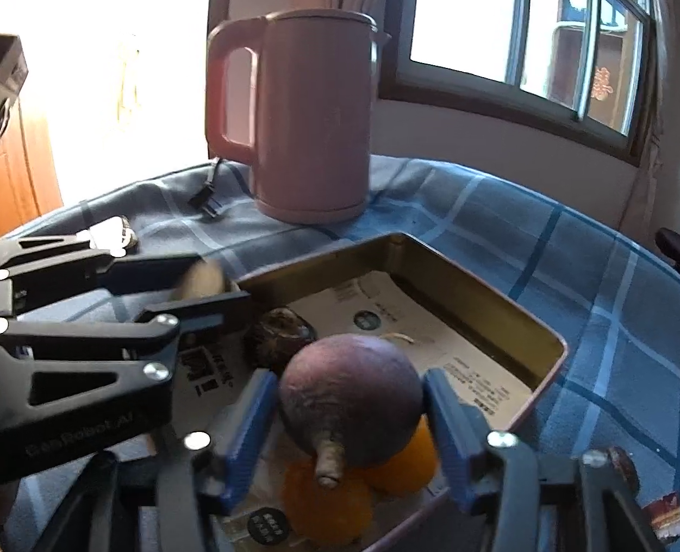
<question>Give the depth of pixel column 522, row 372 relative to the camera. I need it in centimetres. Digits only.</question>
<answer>18.2</answer>
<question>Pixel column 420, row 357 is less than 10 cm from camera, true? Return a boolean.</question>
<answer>False</answer>
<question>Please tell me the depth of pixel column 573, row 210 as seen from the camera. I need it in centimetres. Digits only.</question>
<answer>30.9</answer>
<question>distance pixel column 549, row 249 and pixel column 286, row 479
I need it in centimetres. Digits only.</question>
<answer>31.5</answer>
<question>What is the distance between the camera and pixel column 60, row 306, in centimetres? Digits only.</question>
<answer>20.6</answer>
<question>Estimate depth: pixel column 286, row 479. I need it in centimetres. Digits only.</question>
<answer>10.9</answer>
